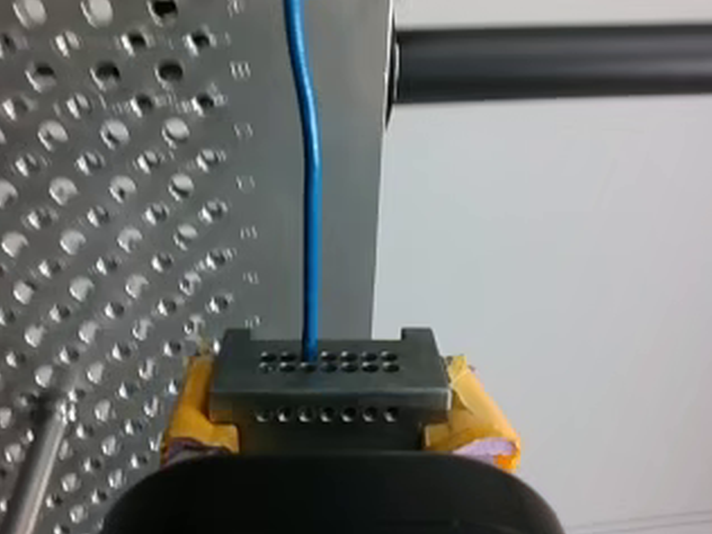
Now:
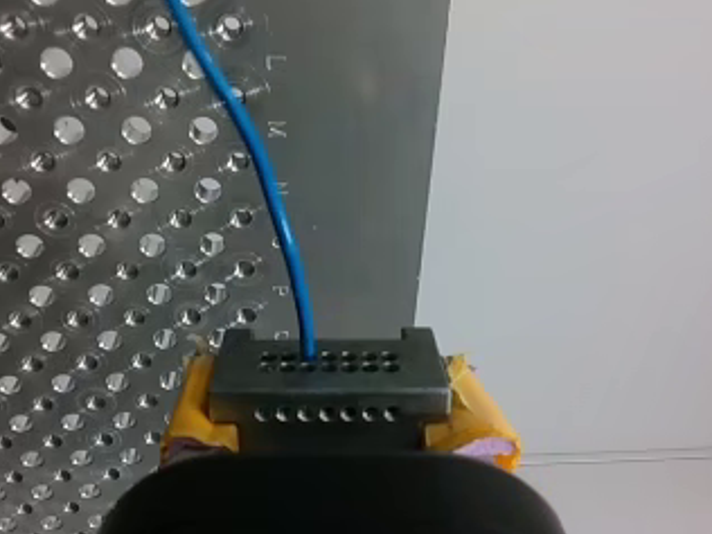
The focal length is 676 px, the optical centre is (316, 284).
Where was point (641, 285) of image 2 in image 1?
[565, 394]
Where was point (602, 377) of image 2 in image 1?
[539, 471]
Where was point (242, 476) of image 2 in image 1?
on the gripper
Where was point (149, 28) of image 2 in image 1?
hidden
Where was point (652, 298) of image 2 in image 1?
[575, 404]
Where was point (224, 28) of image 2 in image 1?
hidden
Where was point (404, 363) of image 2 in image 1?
on the gripper
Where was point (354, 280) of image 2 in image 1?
out of view
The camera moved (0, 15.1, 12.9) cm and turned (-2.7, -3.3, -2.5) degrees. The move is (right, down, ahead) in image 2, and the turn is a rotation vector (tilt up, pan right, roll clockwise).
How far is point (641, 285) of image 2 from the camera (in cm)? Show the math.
Same point in image 1: (565, 394)
Lens distortion: small
With the camera's turn undone = (565, 394) rotated by (2.7, 3.3, 2.5) degrees = (604, 375)
Disparity in y = 375 - 285 = 90 px
Pixels from centre = 375 - 284 = 91 px
Depth = (focal length * move down - pixels from centre * move ahead) / disparity = (676 * 15.1 - 91 * 12.9) / 90 = (10207.6 - 1173.9) / 90 = 9033.7 / 90 = 100.4 cm
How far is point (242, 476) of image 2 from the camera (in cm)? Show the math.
Same point in image 1: it moves with the camera, so can't triangulate
Depth: about 8.1 cm
